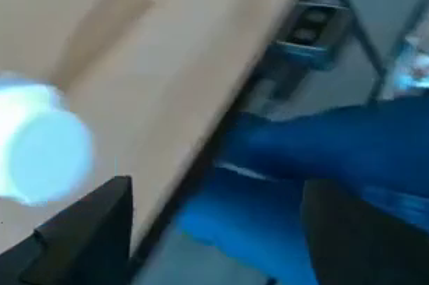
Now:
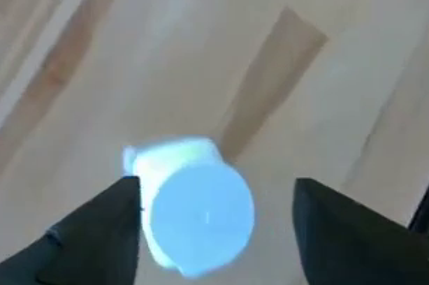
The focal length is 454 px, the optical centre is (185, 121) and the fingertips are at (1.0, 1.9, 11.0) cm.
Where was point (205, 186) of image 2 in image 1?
[54, 132]
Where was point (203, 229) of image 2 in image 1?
[48, 168]
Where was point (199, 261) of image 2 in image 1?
[42, 193]
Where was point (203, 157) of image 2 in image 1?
[49, 105]
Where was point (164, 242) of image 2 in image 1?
[18, 178]
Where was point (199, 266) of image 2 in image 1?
[41, 197]
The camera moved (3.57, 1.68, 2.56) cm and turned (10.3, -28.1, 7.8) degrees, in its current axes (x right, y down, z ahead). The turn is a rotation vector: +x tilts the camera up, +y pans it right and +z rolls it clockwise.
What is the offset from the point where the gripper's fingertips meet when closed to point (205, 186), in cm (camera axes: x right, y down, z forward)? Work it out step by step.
In image 1: (54, 132)
Lens distortion: small
Corrected for the turn = (54, 132) rotated by (-10.3, 28.1, -7.8) degrees = (290, 218)
Shift in x = 290 − 205 = 85 px
Pixels from centre = 290 − 185 = 105 px
Depth = (focal length × move right − pixels from centre × move ahead) / shift = (454 × 3.57 − 105 × 2.56) / 85 = (1620.78 − 268.8) / 85 = 1351.98 / 85 = 15.9 cm
Right of the camera = (x − centre x) × depth / focal length = (205 − 185) × 15.9 / 454 = 0.7 cm
Down from the camera = (y − centre y) × depth / focal length = (186 − 121) × 15.9 / 454 = 2.3 cm
Offset = (right, down, depth) − fingertips = (0.7, 2.3, 15.9) − (1.0, 1.9, 11.0) = (-0.3, 0.4, 4.9) cm
Between the fingers? no
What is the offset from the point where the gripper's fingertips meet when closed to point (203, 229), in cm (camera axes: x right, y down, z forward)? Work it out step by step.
In image 1: (48, 168)
Lens distortion: small
Corrected for the turn = (48, 168) rotated by (-10.3, 28.1, -7.8) degrees = (289, 256)
Shift in x = 289 − 203 = 86 px
Pixels from centre = 289 − 185 = 104 px
Depth = (focal length × move right − pixels from centre × move ahead) / shift = (454 × 3.57 − 104 × 2.56) / 86 = (1620.78 − 266.24) / 86 = 1354.54 / 86 = 15.8 cm
Right of the camera = (x − centre x) × depth / focal length = (203 − 185) × 15.8 / 454 = 0.6 cm
Down from the camera = (y − centre y) × depth / focal length = (229 − 121) × 15.8 / 454 = 3.8 cm
Offset = (right, down, depth) − fingertips = (0.6, 3.8, 15.8) − (1.0, 1.9, 11.0) = (-0.4, 1.9, 4.8) cm
Between the fingers? no
